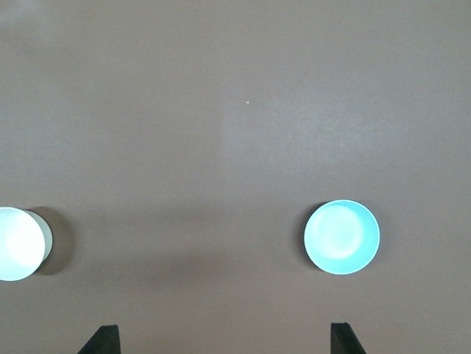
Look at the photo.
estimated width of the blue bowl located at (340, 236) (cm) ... 12.2
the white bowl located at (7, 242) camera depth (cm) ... 57.8
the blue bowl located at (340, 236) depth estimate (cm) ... 59.9
